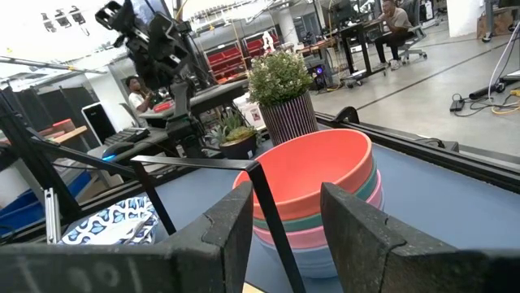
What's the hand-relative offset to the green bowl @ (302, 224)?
Go 2.3 cm right, 8.2 cm down and 8.9 cm forward.
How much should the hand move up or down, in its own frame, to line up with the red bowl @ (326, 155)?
The up/down move of the end effector in its own frame that lines it up with the red bowl @ (326, 155) is 6.9 cm down.
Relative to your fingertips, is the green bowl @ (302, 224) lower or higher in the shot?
The green bowl @ (302, 224) is lower in the shot.
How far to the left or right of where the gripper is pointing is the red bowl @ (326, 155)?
6.8 cm right.
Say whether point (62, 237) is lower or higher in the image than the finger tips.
In the image, point (62, 237) appears lower than the finger tips.
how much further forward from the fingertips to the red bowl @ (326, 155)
20.9 cm more.
